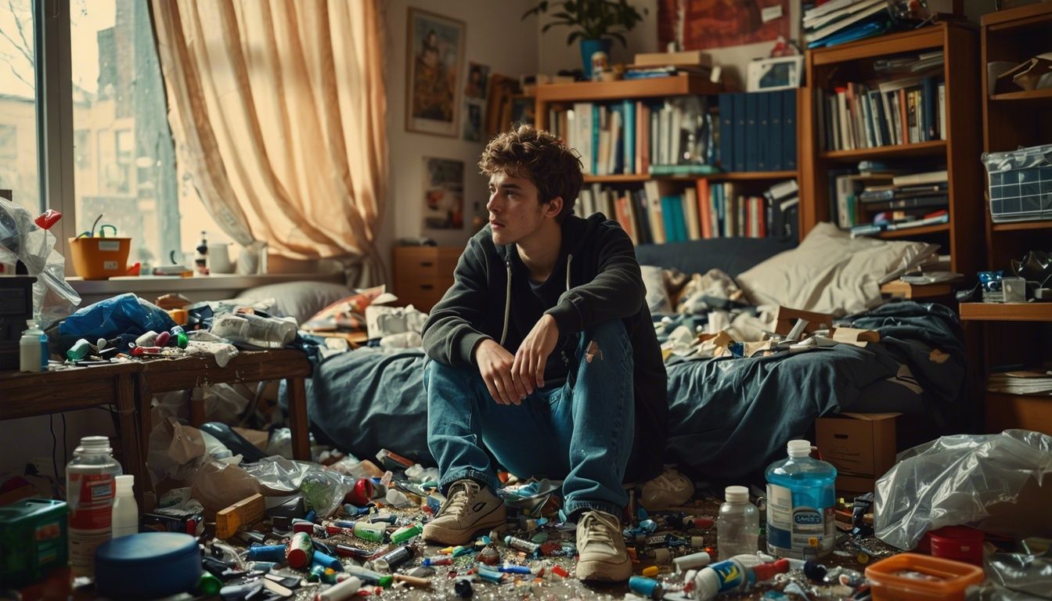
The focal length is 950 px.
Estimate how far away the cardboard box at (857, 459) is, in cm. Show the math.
Endpoints: (816, 449), (897, 449)
Physical span: about 21.2 cm
Span in pixels = 897 - 816 = 81 px
Depth = focal length * physical span / span in pixels = 950 * 21.2 / 81 = 248.6 cm
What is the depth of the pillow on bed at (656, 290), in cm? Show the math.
Endpoints: (651, 266), (661, 314)
Physical span: about 18.9 cm
Span in pixels = sqrt((661 - 651)^2 + (314 - 266)^2) = 49 px
Depth = focal length * physical span / span in pixels = 950 * 18.9 / 49 = 366.4 cm
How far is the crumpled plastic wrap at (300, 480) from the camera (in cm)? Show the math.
Endpoints: (243, 465), (341, 504)
Physical span: about 27.5 cm
Span in pixels = sqrt((341 - 243)^2 + (504 - 465)^2) = 105 px
Depth = focal length * physical span / span in pixels = 950 * 27.5 / 105 = 248.8 cm
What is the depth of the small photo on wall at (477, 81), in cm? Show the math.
Endpoints: (480, 63), (475, 99)
Physical span: about 18.1 cm
Span in pixels = sqrt((480 - 475)^2 + (99 - 63)^2) = 36 px
Depth = focal length * physical span / span in pixels = 950 * 18.1 / 36 = 477.6 cm
